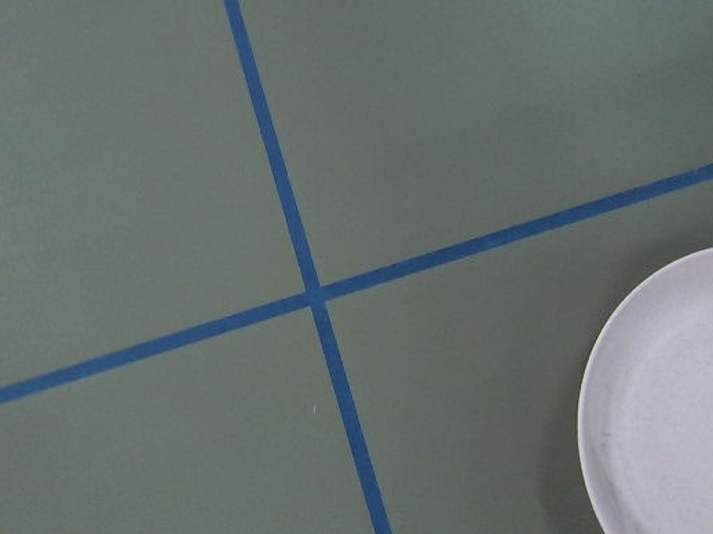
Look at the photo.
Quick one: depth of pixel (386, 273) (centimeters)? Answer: Roughly 41.9 centimeters.
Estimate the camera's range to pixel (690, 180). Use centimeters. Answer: The depth is 42.3 centimeters.
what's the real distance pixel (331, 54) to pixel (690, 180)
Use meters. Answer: Approximately 0.259 meters.
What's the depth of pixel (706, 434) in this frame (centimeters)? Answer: That's 39.1 centimeters.
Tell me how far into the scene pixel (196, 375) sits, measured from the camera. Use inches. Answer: I'd say 16.2 inches.
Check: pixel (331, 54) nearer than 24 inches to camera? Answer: Yep.
